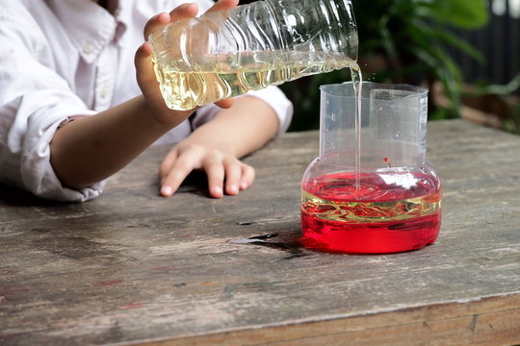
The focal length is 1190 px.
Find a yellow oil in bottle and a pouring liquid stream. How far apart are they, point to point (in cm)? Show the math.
Yellow oil in bottle: pixel (231, 80), depth ≈ 98.3 cm
Pouring liquid stream: pixel (357, 123), depth ≈ 98.0 cm
Difference across the image ≈ 11.0 cm
Depth difference = 98.3 − 98.0 = 0.3 cm
Total distance = √(difference across the image² + depth difference²) = √(11.0² + 0.3²) = 11.0 cm
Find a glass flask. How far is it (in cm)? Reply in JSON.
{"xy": [371, 172], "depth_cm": 97.9}
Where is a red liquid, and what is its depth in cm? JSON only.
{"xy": [371, 212], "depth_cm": 94.5}
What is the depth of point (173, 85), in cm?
101.7
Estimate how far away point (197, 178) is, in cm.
122.4
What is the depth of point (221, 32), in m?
0.983
